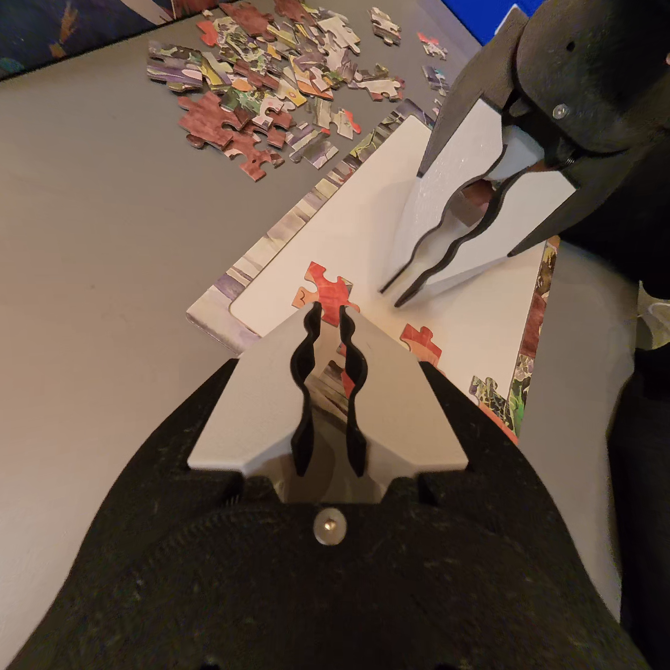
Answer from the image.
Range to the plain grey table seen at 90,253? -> 13.3 centimetres
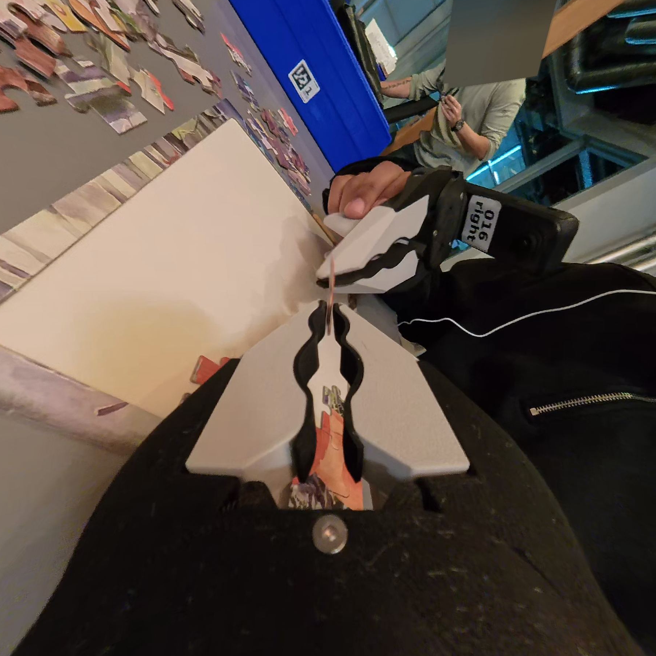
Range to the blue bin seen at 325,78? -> 42.8 centimetres
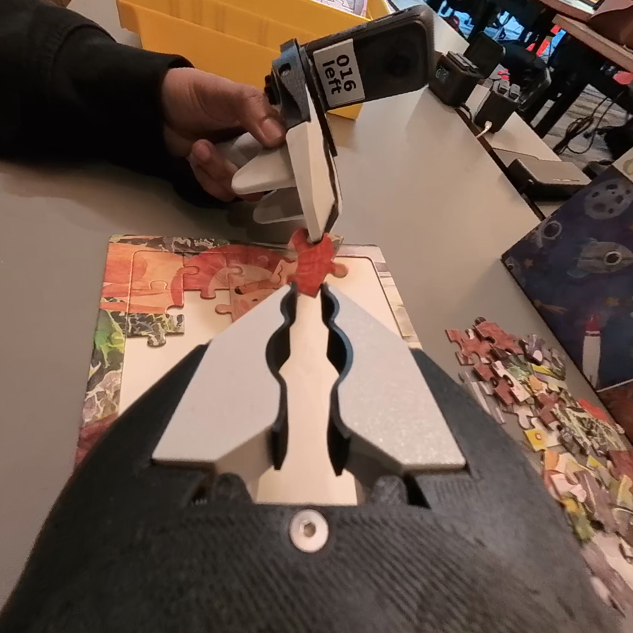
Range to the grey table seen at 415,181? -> 37.9 centimetres
